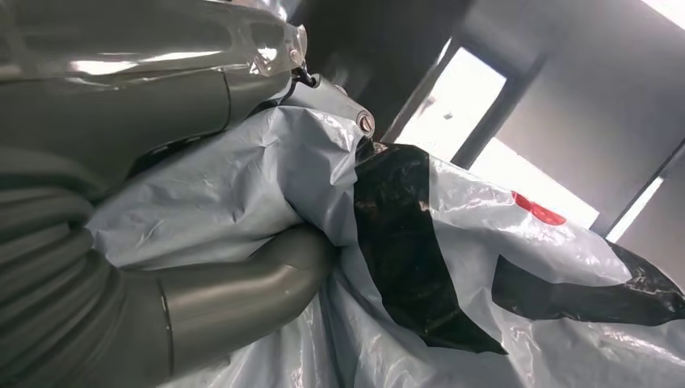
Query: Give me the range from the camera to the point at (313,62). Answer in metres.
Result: 0.350 metres
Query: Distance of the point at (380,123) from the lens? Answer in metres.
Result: 0.348 metres
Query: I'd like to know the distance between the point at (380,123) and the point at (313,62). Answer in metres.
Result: 0.091 metres
